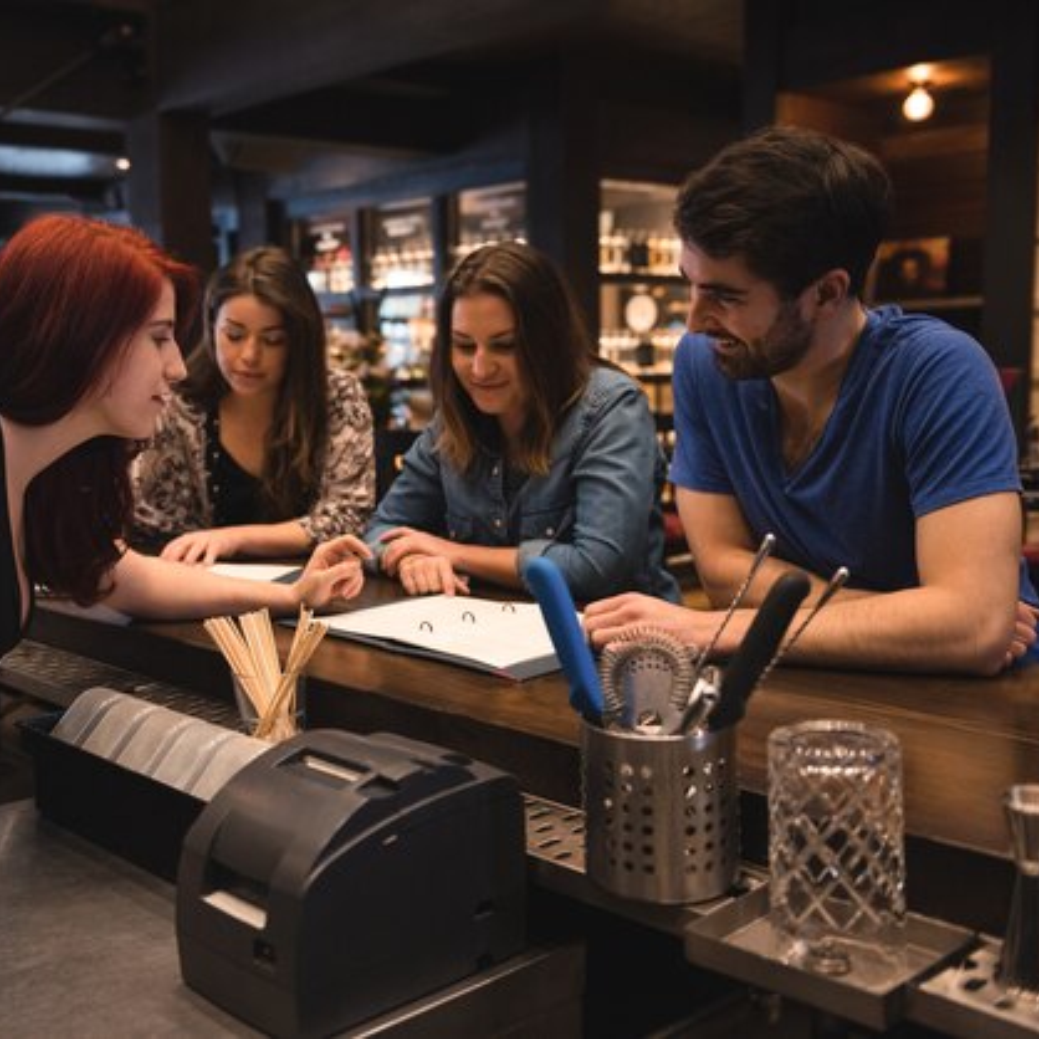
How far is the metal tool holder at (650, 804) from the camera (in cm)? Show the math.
Opposite edges: (659, 735), (661, 906)
Actual size: about 12.9 cm
Size in pixels = sqrt((661 - 659)^2 + (906 - 735)^2) = 171 px
Focal length: about 1310 px
Distance = focal length * actual size / size in pixels = 1310 * 12.9 / 171 = 98.8 cm
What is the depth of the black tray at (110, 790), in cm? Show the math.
Opposite edges: (19, 726), (189, 830)
Actual size: about 20.0 cm
Size in pixels = sqrt((189 - 19)^2 + (830 - 726)^2) = 199 px
Distance = focal length * actual size / size in pixels = 1310 * 20.0 / 199 = 131.7 cm
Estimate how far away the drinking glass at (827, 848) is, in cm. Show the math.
Opposite edges: (833, 720), (836, 975)
Actual size: about 17.8 cm
Size in pixels = sqrt((836 - 833)^2 + (975 - 720)^2) = 255 px
Distance = focal length * actual size / size in pixels = 1310 * 17.8 / 255 = 91.4 cm
